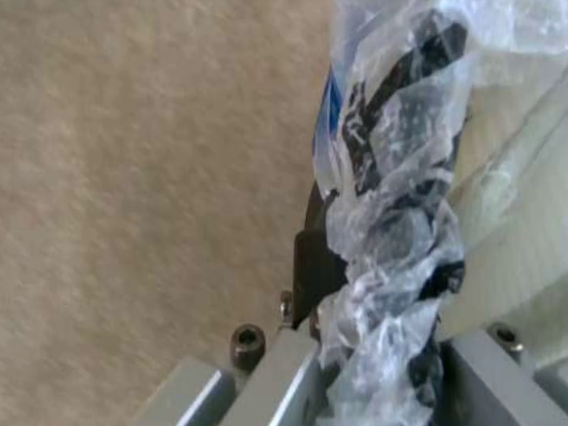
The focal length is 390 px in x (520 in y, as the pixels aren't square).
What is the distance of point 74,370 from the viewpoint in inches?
12.02

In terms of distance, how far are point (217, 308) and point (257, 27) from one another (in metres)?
0.19

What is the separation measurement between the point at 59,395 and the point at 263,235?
0.18m

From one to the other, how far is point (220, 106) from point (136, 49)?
7.9cm

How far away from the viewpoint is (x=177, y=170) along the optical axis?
1.074 ft

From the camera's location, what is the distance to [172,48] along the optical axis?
13.51 inches

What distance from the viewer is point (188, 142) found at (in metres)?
0.33

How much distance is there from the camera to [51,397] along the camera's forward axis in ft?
1.00

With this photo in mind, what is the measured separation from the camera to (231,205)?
330mm

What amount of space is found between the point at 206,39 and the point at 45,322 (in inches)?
8.48

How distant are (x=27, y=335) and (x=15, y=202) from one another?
7.9 centimetres

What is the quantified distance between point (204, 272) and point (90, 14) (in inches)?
7.56

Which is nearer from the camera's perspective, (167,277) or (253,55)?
(167,277)

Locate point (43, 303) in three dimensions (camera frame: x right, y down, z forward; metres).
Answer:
(-0.185, 0.053, 0.309)

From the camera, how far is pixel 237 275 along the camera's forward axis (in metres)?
0.32

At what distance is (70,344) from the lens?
30.7cm

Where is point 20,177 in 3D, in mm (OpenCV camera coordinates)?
(-208, -21, 318)

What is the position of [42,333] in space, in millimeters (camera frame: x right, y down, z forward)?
(-185, 70, 306)

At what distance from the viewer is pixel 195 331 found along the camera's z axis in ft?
1.03
